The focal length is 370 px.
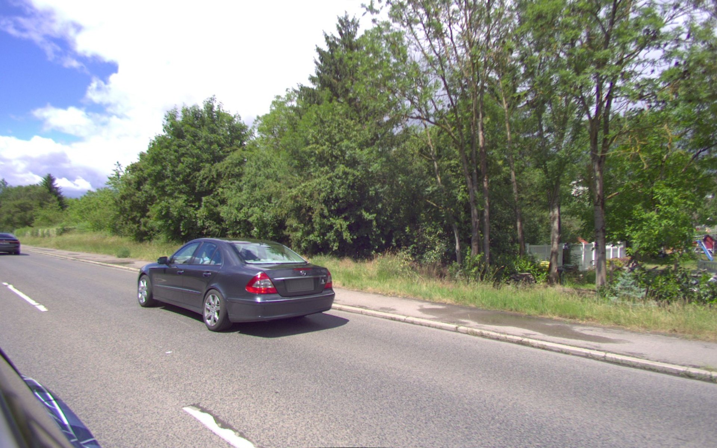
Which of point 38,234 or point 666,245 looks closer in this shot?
point 666,245

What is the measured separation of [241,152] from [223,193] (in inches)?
125

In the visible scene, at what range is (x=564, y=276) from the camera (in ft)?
62.4

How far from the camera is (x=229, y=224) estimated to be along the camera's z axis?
23.8m

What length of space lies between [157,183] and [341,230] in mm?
15602

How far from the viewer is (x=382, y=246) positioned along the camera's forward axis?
17.5m

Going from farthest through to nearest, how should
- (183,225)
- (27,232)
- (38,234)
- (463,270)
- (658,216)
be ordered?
(27,232)
(38,234)
(183,225)
(658,216)
(463,270)

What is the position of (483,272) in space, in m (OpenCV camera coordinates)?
(5.05, 1.87, 14.39)

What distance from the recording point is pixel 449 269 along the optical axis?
14331mm

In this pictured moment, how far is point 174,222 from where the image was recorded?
24545 millimetres

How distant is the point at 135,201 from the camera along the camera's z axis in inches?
1153

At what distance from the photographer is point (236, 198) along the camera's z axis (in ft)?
72.8

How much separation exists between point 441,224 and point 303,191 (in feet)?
20.0

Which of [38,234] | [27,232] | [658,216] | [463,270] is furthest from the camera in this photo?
[27,232]

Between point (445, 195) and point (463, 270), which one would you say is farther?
point (445, 195)

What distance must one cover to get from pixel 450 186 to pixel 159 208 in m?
19.0

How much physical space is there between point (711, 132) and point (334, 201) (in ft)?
56.9

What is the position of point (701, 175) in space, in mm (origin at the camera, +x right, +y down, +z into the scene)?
(15555, -2044, 16638)

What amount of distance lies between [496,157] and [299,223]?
33.4 ft

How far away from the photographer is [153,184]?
1124 inches

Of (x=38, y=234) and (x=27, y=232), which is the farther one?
(x=27, y=232)

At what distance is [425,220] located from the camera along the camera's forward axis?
53.7ft

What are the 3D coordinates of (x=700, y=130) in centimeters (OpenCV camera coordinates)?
(1544, -400, 1655)
